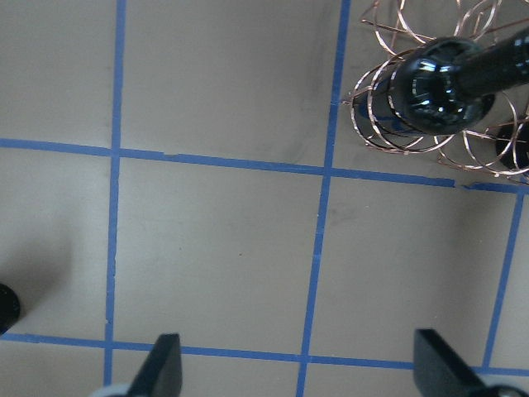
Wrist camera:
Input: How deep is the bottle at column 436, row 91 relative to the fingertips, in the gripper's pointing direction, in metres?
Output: about 0.119 m
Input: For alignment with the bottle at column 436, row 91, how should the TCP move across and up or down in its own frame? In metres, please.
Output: 0.107 m to the right; 0.123 m up
